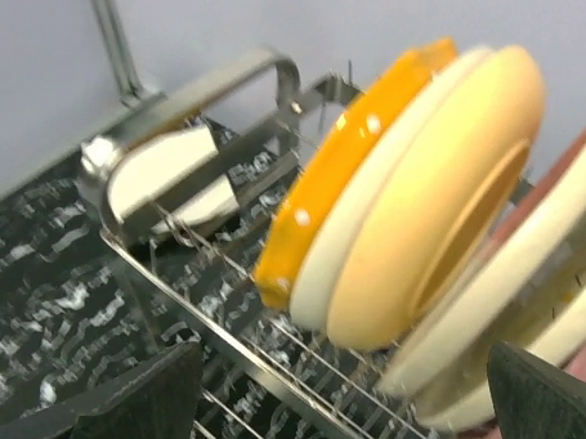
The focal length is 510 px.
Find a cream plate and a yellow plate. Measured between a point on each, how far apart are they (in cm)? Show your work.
Cream plate: at (491, 281), depth ≈ 19.4 cm
Yellow plate: at (311, 198), depth ≈ 23.7 cm
Offset in the image plane ≈ 8.2 cm
Depth offset = 23.7 − 19.4 = 4.3 cm
Total distance = √(offset in the image plane² + depth offset²) = √(8.2² + 4.3²) = 9.3 cm
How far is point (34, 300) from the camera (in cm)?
70.1
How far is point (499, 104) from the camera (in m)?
0.23
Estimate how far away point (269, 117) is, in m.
0.42
